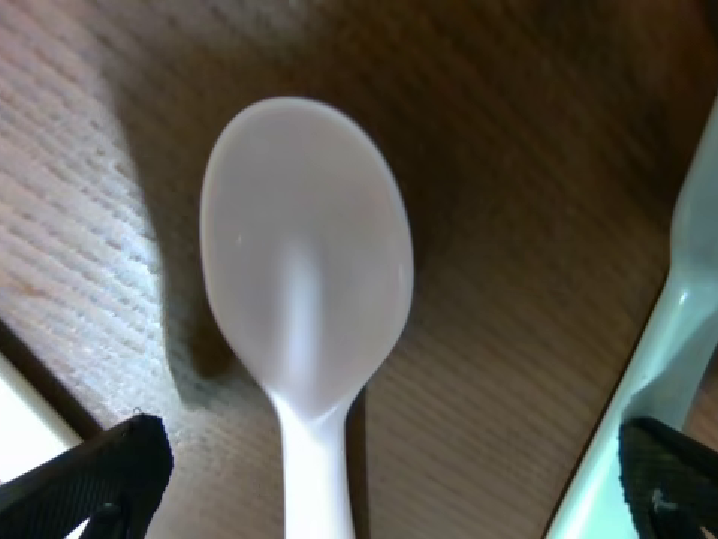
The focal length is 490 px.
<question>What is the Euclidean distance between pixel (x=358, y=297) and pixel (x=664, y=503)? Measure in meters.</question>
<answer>approximately 0.063 m</answer>
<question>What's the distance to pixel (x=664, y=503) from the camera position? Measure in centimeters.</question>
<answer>approximately 7.8 cm</answer>
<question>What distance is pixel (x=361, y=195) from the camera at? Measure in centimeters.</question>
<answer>approximately 7.8 cm</answer>
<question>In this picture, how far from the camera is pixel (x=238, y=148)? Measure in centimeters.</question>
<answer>approximately 7.6 cm</answer>
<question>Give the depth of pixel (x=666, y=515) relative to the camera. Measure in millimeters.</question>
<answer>approximately 79 mm</answer>
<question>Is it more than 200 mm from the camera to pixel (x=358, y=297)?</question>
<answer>no</answer>
